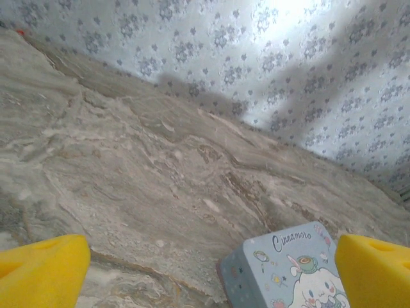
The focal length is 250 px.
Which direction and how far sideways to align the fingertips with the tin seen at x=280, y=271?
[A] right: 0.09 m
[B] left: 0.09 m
[A]
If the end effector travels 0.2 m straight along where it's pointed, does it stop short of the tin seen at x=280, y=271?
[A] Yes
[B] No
[B]
